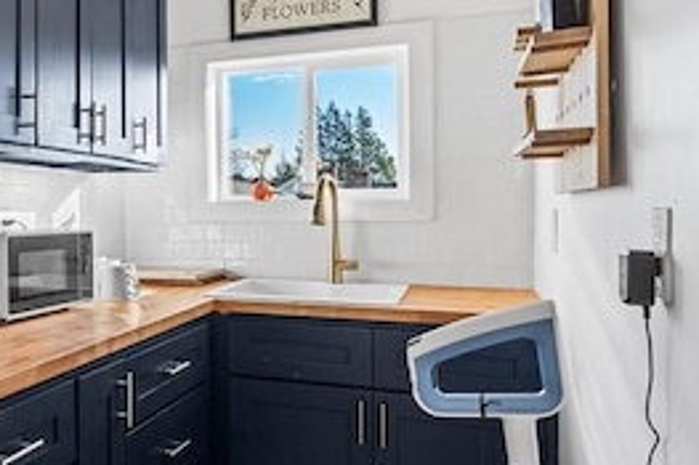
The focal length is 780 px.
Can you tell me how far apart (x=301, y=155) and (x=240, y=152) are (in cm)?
27

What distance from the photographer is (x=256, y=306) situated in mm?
2562

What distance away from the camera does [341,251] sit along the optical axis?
3260 mm

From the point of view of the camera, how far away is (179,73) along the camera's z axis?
11.1 ft

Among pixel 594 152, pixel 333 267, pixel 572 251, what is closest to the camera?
pixel 594 152

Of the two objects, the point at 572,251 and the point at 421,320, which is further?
the point at 421,320

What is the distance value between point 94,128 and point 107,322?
2.27 ft

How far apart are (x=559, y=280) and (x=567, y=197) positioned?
0.27 metres

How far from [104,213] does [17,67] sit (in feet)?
4.45

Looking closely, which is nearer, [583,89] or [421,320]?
[583,89]

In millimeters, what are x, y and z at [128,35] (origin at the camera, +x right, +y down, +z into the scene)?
(-779, -700, 2682)

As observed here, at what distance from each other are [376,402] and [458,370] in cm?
26

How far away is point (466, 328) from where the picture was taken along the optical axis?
141cm

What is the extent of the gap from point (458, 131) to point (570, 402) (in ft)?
4.22

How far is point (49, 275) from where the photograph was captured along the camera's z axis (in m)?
2.24

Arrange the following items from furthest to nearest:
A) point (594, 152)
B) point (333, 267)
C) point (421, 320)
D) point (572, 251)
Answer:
point (333, 267) > point (421, 320) > point (572, 251) > point (594, 152)

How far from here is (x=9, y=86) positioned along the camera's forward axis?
1937 millimetres

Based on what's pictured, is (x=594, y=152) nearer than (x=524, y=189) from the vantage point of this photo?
Yes

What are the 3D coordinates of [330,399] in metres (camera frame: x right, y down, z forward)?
(-0.07, 0.53, 2.52)

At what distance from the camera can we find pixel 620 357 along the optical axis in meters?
1.51

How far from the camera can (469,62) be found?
320 centimetres

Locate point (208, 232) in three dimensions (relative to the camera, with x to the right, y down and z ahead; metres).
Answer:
(-0.62, 0.00, 3.38)

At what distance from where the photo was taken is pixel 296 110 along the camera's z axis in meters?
3.37
